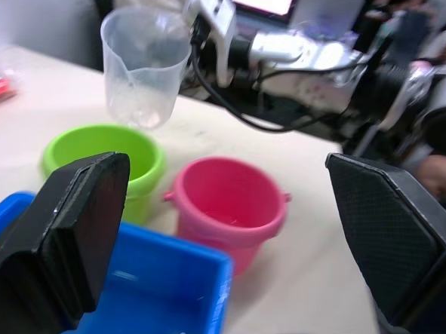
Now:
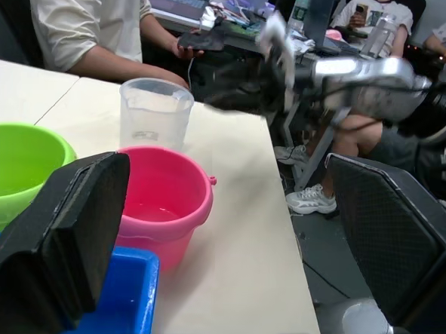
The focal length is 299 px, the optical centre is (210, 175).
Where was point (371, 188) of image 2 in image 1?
on the gripper
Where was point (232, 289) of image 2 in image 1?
[295, 308]
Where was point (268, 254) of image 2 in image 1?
[335, 279]
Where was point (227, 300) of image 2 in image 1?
[290, 318]
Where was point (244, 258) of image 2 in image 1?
[309, 278]
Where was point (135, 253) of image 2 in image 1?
[212, 253]
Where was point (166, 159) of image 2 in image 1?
[243, 170]
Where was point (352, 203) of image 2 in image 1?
on the gripper
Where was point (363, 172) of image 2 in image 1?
on the gripper
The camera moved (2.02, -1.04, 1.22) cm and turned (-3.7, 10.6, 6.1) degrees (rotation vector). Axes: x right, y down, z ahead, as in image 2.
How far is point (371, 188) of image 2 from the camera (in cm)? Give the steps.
In image 1: it moves with the camera, so can't triangulate
Depth by eye ≈ 7.6 cm
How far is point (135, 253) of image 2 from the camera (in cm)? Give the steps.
In image 1: (212, 253)
Lens distortion: small
Without the rotation = (212, 253) rotated by (3.7, -10.6, -6.1) degrees = (164, 236)
Parallax in x = 164 - 135 = 29 px
Pixels from centre = 164 - 210 = -46 px
Depth = (focal length × move right - pixels from centre × move ahead) / parallax = (299 × 2.02 - (-46) × 1.22) / 29 = (603.98 - (-56.12)) / 29 = 660.1 / 29 = 22.8 cm
